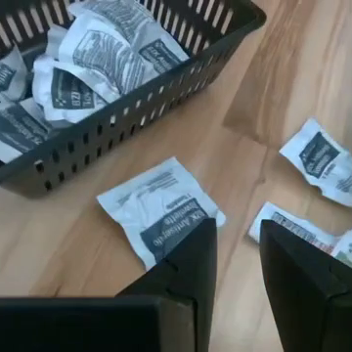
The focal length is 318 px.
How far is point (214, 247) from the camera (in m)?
0.084
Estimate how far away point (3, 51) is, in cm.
17.8
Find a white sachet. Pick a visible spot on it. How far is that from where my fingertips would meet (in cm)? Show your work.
Where the fingertips would meet: pixel (242, 231), depth ≈ 10.9 cm
White sachet: pixel (157, 210), depth ≈ 15.5 cm
Forward = object depth − fingertip depth = 15.5 − 10.9 = 4.6 cm
Right of the fingertips ≈ -3.7 cm
Down from the fingertips ≈ -0.2 cm
Straight-line distance = √(forward² + right² + down²) = √(4.6² + (-3.7)² + (-0.2)²) = 5.9 cm
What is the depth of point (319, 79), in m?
0.233
